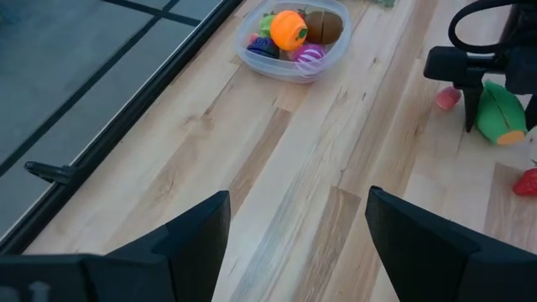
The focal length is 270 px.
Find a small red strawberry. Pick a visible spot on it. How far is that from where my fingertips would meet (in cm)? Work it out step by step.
Where the fingertips would meet: at (296, 201), depth ≈ 11.0 cm
Small red strawberry: at (524, 188), depth ≈ 30.5 cm
Forward = object depth - fingertip depth = 30.5 - 11.0 = 19.5 cm
Right of the fingertips ≈ 27.8 cm
Down from the fingertips ≈ 2.0 cm
Total distance = sqrt(forward^2 + right^2 + down^2) = sqrt(19.5^2 + 27.8^2 + 2.0^2) = 34.0 cm
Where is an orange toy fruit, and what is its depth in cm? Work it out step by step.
Position in the image: (288, 25)
Edges: (275, 16), (302, 44)
Apparent size = sqrt((302 - 275)^2 + (44 - 16)^2) = 39 px
True size ≈ 5.6 cm
Distance from the camera = focal length * true size / apparent size = 270 * 5.6 / 39 = 38.8 cm
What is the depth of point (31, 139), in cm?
158.2
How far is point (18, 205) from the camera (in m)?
1.386
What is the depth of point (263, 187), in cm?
35.6
